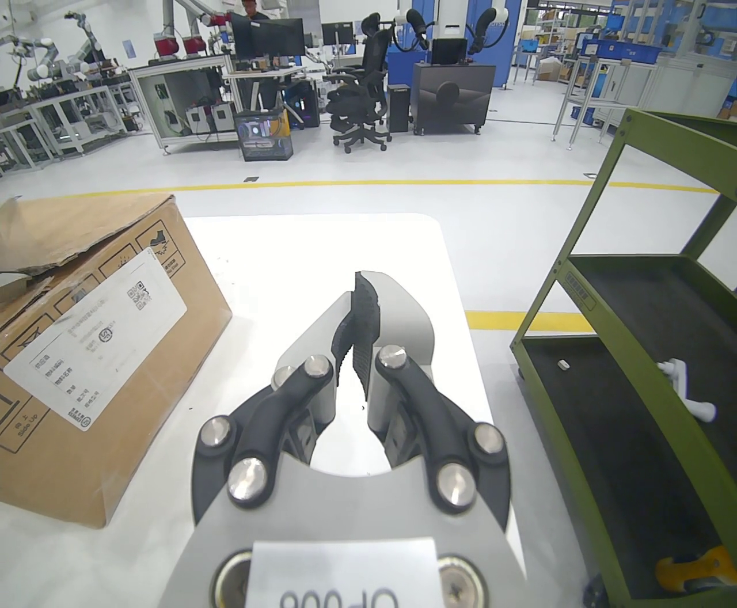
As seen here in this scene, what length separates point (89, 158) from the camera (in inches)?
130.04

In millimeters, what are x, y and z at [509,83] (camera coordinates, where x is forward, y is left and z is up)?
(5038, -2941, 4104)

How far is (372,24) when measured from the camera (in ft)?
7.32

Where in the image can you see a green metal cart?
[576,323]

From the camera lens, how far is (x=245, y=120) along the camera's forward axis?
2.46 meters

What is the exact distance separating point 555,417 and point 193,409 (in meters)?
0.81

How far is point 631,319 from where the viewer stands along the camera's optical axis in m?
0.55

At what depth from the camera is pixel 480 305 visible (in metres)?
1.16

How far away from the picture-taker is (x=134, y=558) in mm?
183

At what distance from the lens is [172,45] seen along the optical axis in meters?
2.69

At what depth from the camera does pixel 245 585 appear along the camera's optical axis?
0.151 feet

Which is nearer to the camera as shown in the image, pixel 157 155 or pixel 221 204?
pixel 221 204

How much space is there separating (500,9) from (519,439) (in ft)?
10.90

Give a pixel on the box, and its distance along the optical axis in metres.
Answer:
[86, 299], 0.182 metres

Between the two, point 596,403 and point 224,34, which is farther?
point 224,34

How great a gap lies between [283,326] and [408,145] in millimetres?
2911

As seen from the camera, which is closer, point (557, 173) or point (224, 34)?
point (557, 173)

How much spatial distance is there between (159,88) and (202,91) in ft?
1.38

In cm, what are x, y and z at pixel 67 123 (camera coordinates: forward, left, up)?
(329.6, 382.2, 227.2)
